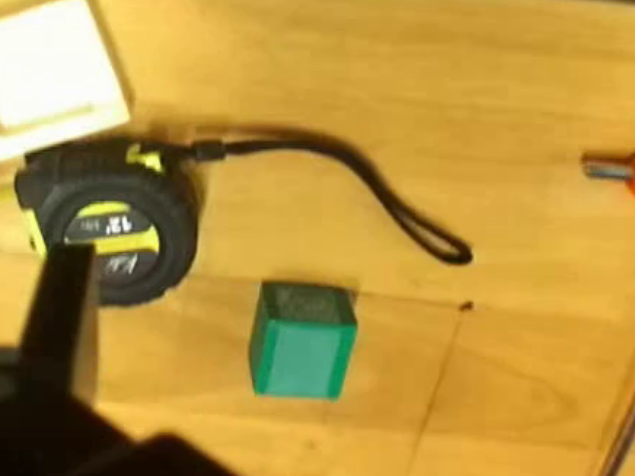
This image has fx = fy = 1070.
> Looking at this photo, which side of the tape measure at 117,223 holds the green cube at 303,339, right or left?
right
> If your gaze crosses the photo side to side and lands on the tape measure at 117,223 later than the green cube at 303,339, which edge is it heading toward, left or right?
left
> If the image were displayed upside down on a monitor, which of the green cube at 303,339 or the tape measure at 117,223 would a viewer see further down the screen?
the tape measure
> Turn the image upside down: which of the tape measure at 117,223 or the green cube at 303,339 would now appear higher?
the green cube
